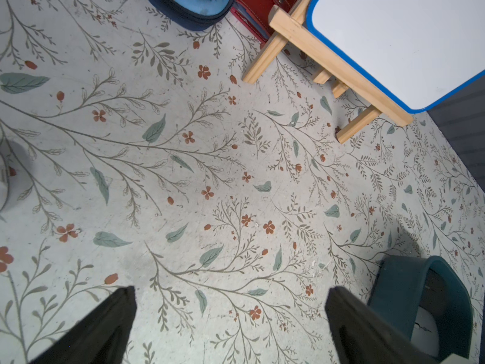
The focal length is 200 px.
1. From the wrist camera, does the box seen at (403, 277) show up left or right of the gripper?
right
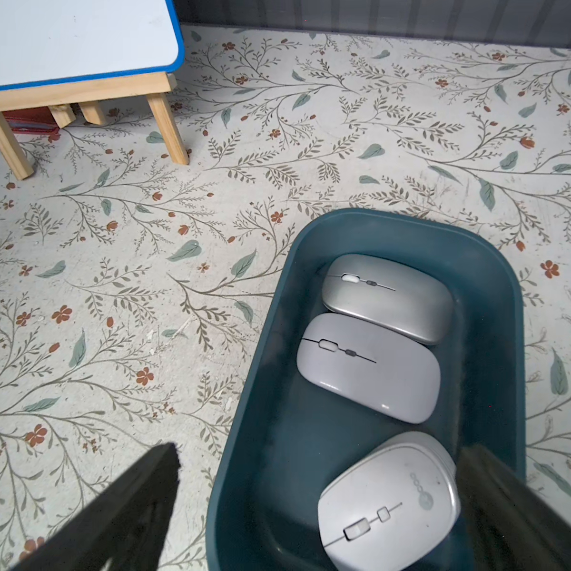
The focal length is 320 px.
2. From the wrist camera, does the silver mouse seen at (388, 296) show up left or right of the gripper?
right
